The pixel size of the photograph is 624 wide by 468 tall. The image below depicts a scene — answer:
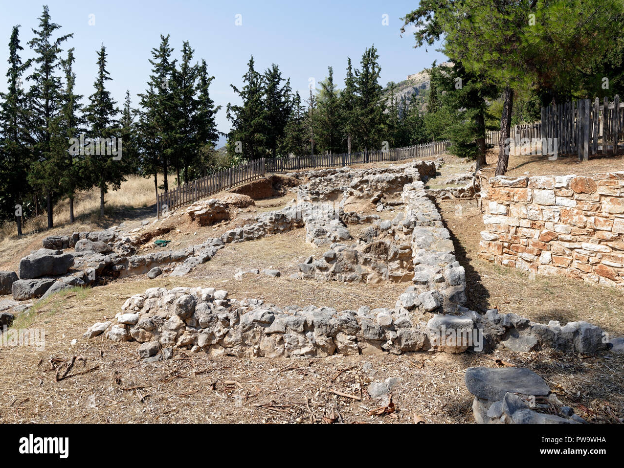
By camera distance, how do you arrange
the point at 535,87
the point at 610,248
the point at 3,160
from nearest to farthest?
the point at 610,248
the point at 535,87
the point at 3,160

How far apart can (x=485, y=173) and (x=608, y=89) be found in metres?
10.2

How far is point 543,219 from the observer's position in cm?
694

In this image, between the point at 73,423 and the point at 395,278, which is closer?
the point at 73,423

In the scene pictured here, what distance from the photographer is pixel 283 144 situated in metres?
38.4

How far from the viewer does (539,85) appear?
1365 cm

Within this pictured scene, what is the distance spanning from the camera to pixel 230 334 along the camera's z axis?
187 inches

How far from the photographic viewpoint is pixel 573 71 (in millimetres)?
13526

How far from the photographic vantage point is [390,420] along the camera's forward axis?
335 cm

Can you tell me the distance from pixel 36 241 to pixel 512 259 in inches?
877

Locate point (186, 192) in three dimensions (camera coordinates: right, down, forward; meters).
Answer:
(-7.26, -2.41, 20.62)

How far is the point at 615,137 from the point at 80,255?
17812mm

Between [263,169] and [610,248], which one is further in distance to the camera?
[263,169]

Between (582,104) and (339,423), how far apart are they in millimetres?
13512

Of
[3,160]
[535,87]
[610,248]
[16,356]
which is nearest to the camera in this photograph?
[16,356]

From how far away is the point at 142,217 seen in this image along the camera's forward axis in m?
23.1

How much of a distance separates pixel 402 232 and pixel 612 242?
4.51 m

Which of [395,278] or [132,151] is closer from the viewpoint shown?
[395,278]

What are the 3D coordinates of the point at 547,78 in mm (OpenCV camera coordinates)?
(8546, -5618, 12895)

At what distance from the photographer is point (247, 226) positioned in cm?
1343

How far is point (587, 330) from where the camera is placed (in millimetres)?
4164

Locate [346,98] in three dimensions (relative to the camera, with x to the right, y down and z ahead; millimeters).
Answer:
(3530, -13895, 36525)

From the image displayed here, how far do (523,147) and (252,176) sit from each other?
15569 mm
